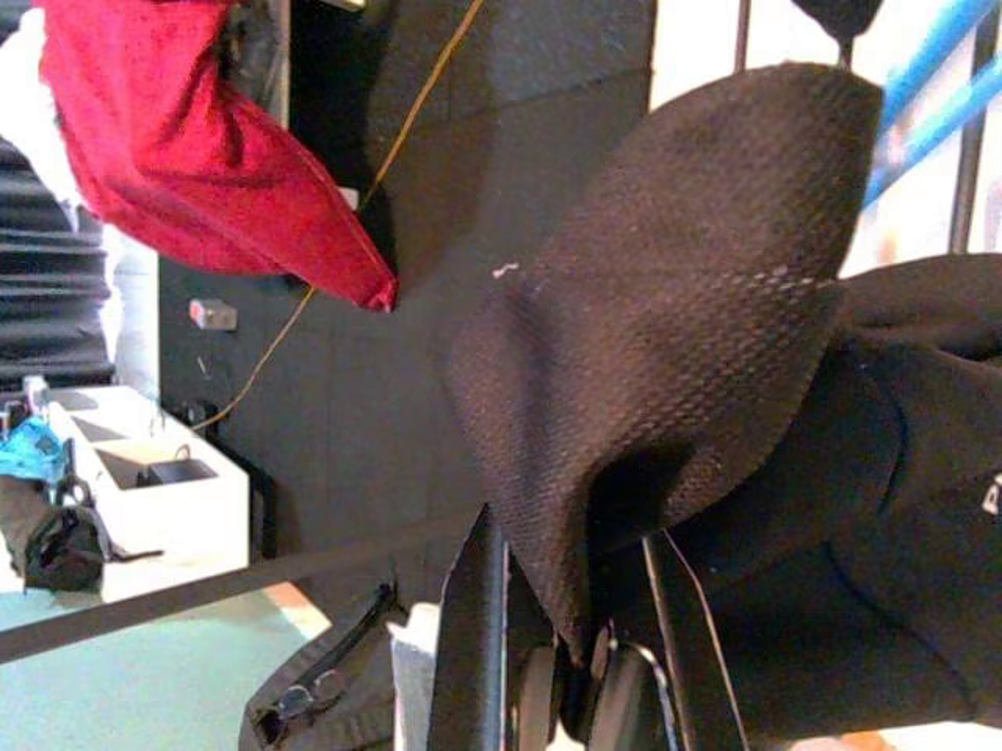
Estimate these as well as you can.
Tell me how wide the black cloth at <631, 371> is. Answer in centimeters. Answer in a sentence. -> To grasp the black cloth at <631, 371>, the gripper must open about 3.1 cm.
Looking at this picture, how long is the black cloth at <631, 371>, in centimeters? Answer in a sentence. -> In real life, the black cloth at <631, 371> is about 5.5 cm long.
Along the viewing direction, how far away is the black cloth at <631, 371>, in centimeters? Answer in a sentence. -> From where the picture was taken, the black cloth at <631, 371> is about 5.8 cm away.
